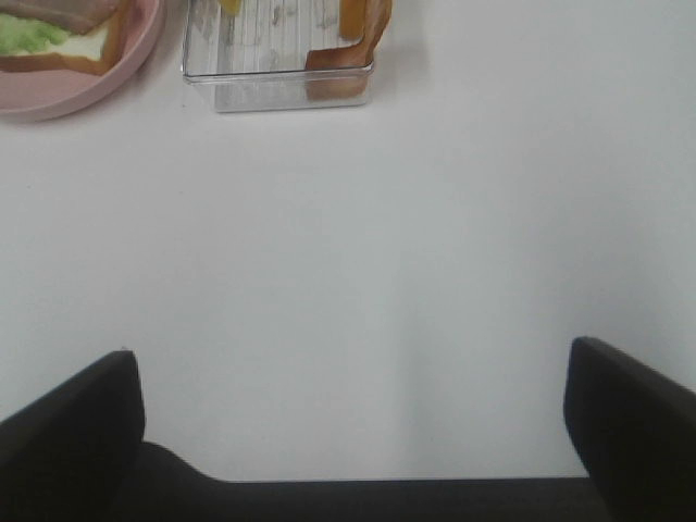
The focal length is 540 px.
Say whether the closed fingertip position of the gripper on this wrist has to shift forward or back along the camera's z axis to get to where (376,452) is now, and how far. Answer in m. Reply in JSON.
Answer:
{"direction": "forward", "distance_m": 0.203}

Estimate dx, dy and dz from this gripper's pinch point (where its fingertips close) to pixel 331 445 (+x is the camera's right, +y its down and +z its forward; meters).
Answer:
(-0.010, 0.091, 0.206)

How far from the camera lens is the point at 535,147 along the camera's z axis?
1.257ft

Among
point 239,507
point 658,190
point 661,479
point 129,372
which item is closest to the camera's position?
point 661,479

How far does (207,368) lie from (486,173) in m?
0.23

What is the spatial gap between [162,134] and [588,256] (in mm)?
312

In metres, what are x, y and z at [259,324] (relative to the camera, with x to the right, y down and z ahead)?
(-0.058, 0.054, 0.353)

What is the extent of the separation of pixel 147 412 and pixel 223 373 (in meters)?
0.05

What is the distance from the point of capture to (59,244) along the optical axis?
1.251ft

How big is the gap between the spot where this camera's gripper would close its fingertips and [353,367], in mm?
225

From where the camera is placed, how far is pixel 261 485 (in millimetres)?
321

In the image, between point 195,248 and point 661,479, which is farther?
point 195,248

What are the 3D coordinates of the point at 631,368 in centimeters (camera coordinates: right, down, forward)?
(5.2, 2.3, 10.2)

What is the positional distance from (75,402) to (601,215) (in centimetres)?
34.6

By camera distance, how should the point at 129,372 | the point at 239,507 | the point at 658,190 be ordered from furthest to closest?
the point at 658,190
the point at 239,507
the point at 129,372

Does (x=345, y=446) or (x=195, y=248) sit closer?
(x=345, y=446)

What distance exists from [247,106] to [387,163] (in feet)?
0.37

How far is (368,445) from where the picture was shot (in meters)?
0.33

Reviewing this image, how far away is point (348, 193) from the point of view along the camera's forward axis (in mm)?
380

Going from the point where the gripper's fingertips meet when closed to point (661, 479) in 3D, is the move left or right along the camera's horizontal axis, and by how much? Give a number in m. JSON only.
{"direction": "right", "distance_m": 0.051}

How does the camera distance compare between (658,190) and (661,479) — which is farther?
(658,190)

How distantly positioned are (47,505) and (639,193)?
1.240 feet

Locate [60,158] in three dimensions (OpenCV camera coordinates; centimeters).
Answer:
(-21.3, -6.2, 40.6)

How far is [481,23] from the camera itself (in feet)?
1.40

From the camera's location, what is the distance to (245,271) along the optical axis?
36.6 cm

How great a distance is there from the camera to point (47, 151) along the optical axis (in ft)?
1.34

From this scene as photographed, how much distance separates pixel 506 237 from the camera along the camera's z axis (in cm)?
36.1
